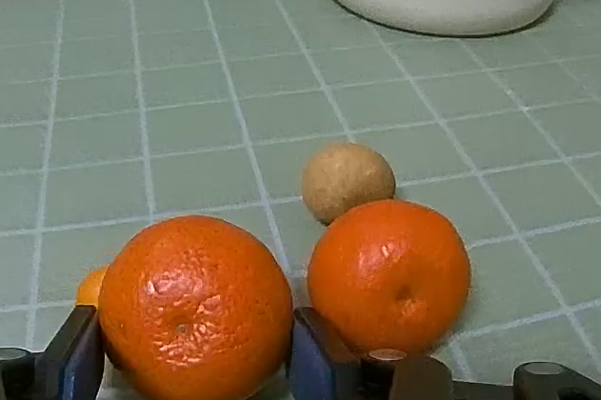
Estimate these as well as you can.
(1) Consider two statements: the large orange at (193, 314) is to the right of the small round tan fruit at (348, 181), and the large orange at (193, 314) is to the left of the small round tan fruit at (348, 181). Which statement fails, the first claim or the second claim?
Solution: the first claim
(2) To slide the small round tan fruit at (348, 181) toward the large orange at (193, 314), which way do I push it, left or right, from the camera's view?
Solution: left
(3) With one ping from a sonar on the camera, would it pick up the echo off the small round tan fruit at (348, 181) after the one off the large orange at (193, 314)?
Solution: yes
